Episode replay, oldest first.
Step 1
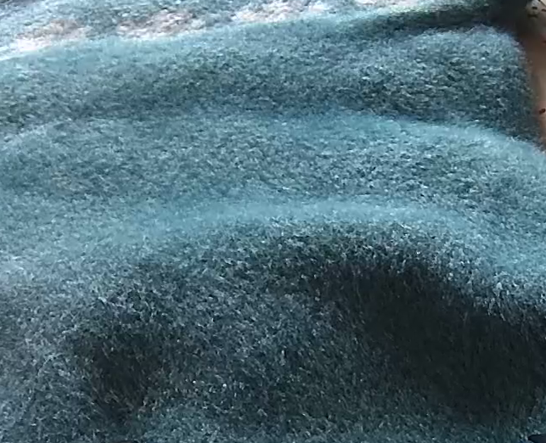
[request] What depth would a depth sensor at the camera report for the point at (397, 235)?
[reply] 18.6 centimeters.
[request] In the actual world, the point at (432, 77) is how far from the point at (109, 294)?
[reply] 18.2 centimeters.
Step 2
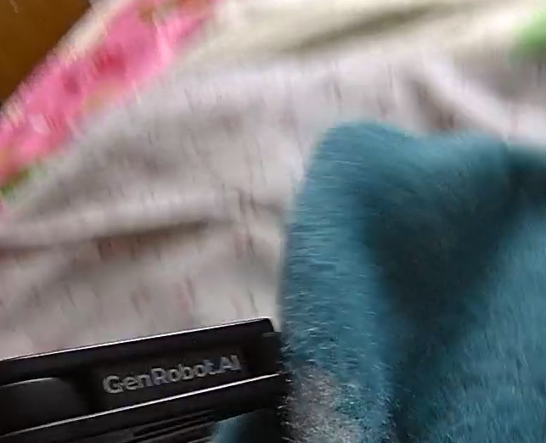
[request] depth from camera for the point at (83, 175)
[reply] 50.5 centimeters.
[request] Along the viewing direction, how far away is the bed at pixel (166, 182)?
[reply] 44.7 centimeters.
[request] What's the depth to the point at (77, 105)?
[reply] 75.7 centimeters.
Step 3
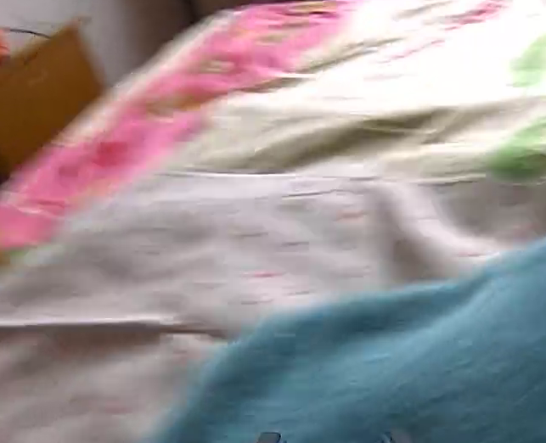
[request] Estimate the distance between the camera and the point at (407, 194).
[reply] 42.2 centimeters.
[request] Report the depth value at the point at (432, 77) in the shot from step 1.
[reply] 28.7 centimeters.
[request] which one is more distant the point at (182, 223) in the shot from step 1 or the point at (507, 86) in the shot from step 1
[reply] The point at (507, 86) in the shot from step 1.
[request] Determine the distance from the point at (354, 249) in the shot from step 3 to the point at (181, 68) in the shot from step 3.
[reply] 74.0 centimeters.
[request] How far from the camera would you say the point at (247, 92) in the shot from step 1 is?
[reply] 28.5 centimeters.
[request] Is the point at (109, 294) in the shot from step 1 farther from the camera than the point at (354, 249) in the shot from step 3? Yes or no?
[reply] No.
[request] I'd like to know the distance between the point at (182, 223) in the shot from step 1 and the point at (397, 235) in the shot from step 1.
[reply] 7.3 centimeters.
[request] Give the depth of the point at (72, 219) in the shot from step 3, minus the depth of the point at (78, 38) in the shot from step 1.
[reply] 19.9 centimeters.
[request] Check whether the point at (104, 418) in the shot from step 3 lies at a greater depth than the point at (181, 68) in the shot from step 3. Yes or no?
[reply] No.
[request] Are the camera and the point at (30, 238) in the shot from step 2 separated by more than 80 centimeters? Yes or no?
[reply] No.
